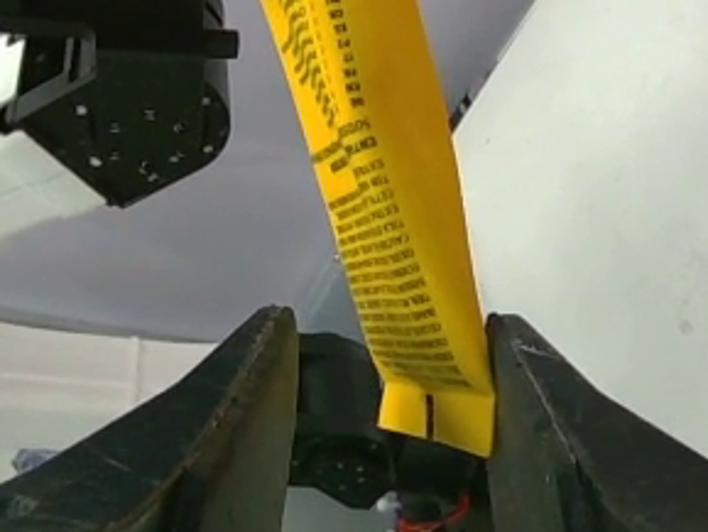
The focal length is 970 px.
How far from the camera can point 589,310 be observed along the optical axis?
1.837 ft

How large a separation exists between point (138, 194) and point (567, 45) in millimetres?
365

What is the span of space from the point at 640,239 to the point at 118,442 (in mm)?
475

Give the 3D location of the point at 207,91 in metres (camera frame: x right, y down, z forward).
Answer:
(-0.051, -0.061, 0.336)

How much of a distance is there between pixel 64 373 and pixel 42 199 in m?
0.156

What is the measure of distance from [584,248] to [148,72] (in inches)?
12.92

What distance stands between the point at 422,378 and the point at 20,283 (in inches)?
30.04

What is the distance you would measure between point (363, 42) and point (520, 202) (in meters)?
0.525

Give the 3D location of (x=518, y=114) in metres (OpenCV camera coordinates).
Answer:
(0.115, -0.107, 0.667)

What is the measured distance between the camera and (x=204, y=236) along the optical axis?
85.4 cm

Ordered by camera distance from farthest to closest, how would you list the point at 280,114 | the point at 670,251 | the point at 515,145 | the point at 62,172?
the point at 280,114
the point at 515,145
the point at 670,251
the point at 62,172

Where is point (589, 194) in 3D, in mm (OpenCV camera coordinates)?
(143, -43, 581)

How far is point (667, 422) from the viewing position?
487mm

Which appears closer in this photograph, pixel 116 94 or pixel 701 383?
pixel 116 94

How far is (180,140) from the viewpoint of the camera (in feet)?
1.145

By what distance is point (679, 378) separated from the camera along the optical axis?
486 millimetres

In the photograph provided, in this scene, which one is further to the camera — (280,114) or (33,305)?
(33,305)

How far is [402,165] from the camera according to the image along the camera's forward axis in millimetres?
133

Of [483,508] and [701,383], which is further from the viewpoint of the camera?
[483,508]

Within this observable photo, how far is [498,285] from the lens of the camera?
0.648 m

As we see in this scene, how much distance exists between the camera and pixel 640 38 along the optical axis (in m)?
0.564

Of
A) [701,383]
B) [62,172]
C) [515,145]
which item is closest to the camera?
[62,172]

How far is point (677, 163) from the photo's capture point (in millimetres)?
516
